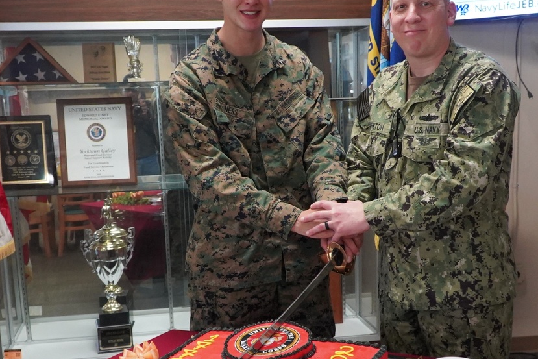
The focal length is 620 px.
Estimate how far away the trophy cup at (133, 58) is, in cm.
263.5
